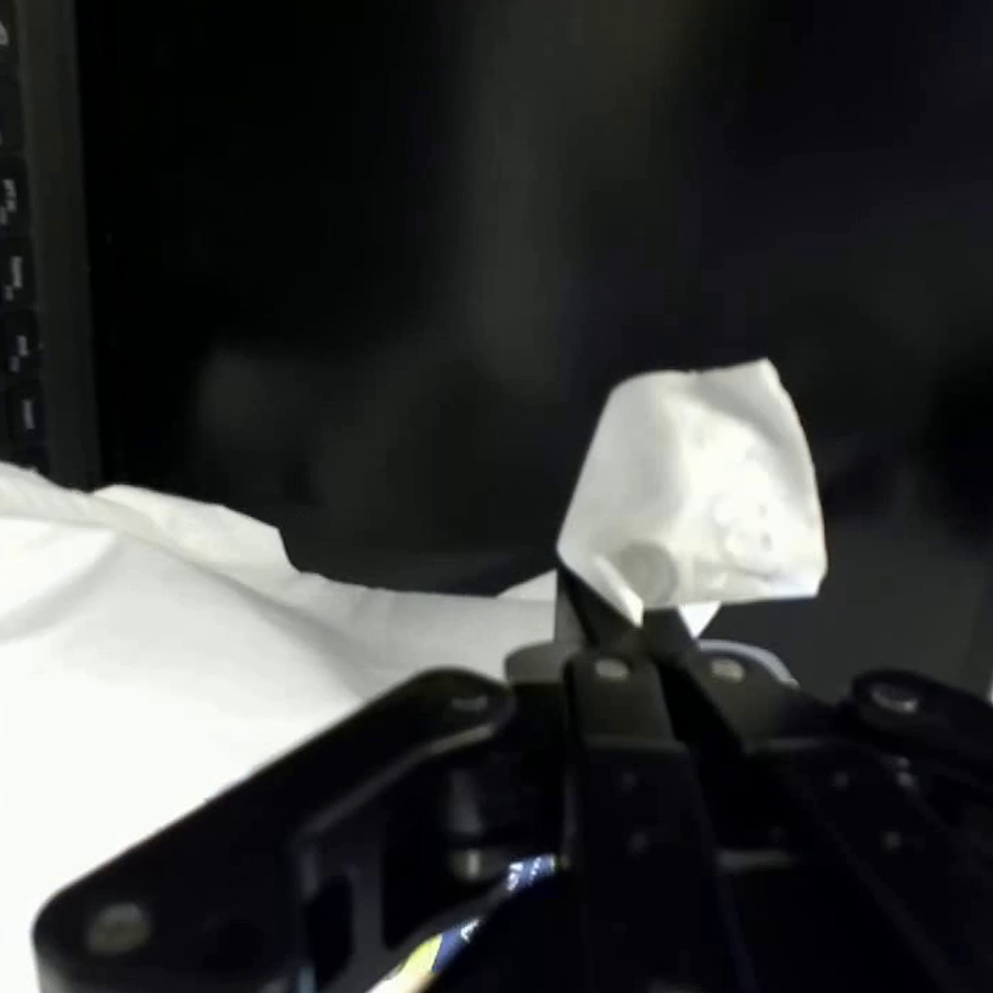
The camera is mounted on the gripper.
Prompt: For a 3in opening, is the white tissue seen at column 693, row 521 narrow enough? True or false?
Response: true

